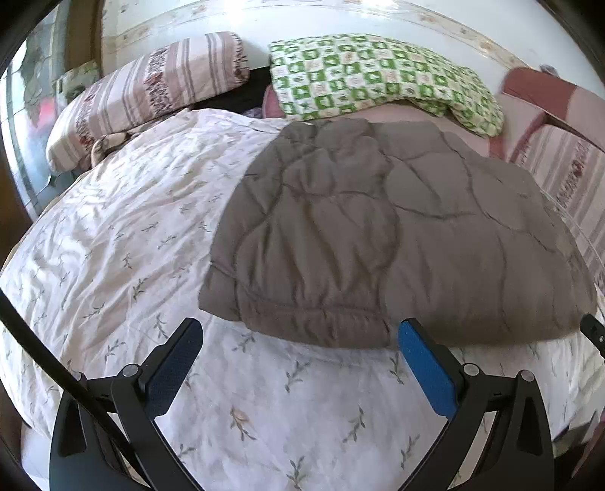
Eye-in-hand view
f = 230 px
The Euclidean distance from the striped pillow located at <151, 87> to the brown quilted jacket located at <397, 234> measures 72.5 centimeters.
The picture puts the brown quilted jacket located at <397, 234> at a depth of 15.2 centimeters.
From where the picture was taken, the green checked pillow located at <378, 76> is about 42.6 centimeters away.
For the striped pillow located at <151, 87> versus the spot at pixel <444, 238>, the deeper object is the striped pillow located at <151, 87>.
From the camera, the spot at pixel <326, 132> is more distant than the spot at pixel <274, 363> by 10.9 centimeters.
Comparing how far the spot at pixel <166, 326> and the floral bedspread located at <113, 234> are from the camera, the nearer is the spot at pixel <166, 326>.
The spot at pixel <264, 265> lies at roughly 14.2 centimeters from the camera.
